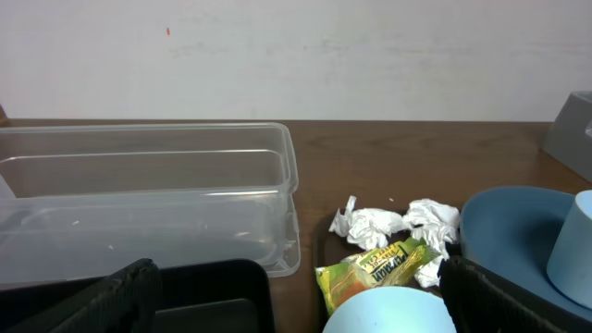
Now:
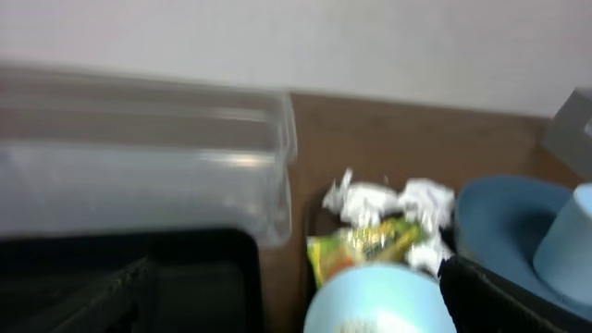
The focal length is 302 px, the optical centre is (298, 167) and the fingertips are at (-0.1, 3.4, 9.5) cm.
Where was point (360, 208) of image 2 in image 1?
[366, 230]
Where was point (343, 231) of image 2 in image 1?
[351, 255]
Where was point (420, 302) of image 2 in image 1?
[429, 318]
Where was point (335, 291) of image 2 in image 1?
[346, 315]
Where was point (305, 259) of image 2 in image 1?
[316, 286]
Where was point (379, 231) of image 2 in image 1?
[387, 252]
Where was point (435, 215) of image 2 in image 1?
[440, 231]
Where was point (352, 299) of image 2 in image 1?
[364, 321]
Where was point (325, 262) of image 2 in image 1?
[335, 287]
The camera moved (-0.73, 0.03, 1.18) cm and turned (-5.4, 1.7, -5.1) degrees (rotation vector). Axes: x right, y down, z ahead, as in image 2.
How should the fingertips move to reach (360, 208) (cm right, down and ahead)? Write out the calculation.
Match in image 1: (366, 230)
Lens distortion: small
Without the rotation = (366, 230) rotated by (5.4, -1.7, 5.1) degrees = (351, 206)
Shift in x = 351 − 360 = -9 px, too small to triangulate
Depth ≈ 30.4 cm
Right of the camera = (x − centre x) × depth ÷ focal length = (360 − 298) × 30.4 ÷ 302 = 6.2 cm
Down from the camera = (y − centre y) × depth ÷ focal length = (208 − 167) × 30.4 ÷ 302 = 4.1 cm
Offset = (right, down, depth) − fingertips = (6.2, 4.1, 30.4) − (-0.1, 3.4, 9.5) = (6.3, 0.7, 20.9) cm
If I closed now, would that point be between the fingertips? no
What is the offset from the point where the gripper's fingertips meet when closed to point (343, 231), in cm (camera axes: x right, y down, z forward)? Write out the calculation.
Match in image 1: (351, 255)
Lens distortion: small
Without the rotation = (351, 255) rotated by (5.4, -1.7, 5.1) degrees = (334, 228)
Shift in x = 334 − 343 = -9 px, too small to triangulate
Depth ≈ 29.8 cm
Right of the camera = (x − centre x) × depth ÷ focal length = (343 − 298) × 29.8 ÷ 302 = 4.4 cm
Down from the camera = (y − centre y) × depth ÷ focal length = (231 − 167) × 29.8 ÷ 302 = 6.3 cm
Offset = (right, down, depth) − fingertips = (4.4, 6.3, 29.8) − (-0.1, 3.4, 9.5) = (4.5, 2.9, 20.3) cm
If I closed now, would that point be between the fingertips? no
